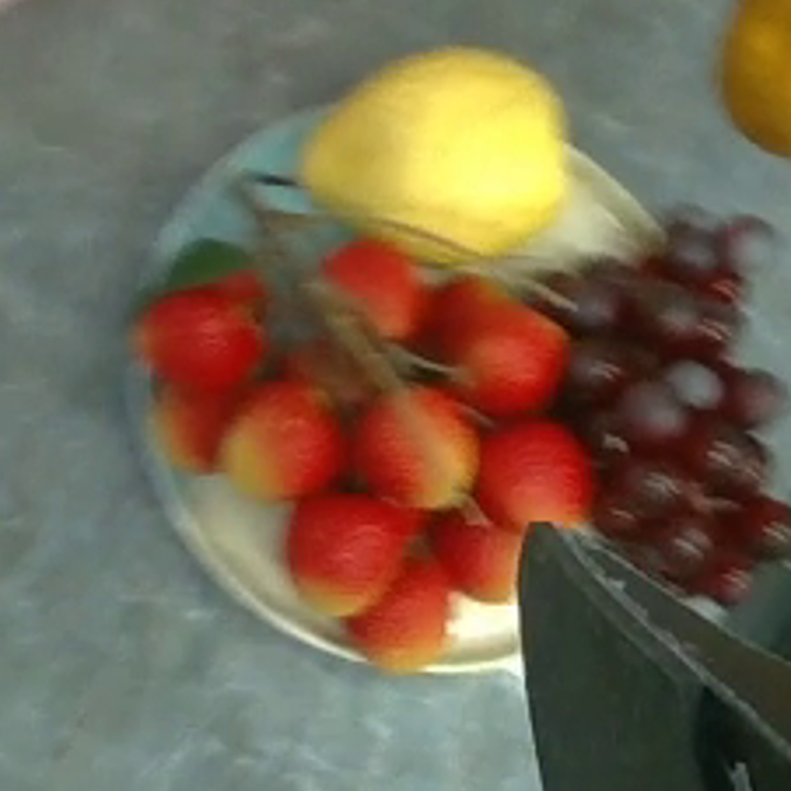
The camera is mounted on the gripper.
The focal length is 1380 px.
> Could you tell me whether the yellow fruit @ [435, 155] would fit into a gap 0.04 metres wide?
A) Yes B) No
B) No
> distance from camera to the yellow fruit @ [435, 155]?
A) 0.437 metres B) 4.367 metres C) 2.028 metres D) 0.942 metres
A) 0.437 metres
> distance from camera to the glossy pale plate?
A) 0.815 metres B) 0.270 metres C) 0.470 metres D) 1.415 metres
C) 0.470 metres
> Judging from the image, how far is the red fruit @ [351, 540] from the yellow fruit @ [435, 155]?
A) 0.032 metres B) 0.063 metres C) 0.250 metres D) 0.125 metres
D) 0.125 metres
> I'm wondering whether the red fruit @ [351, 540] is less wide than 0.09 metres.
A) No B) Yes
B) Yes
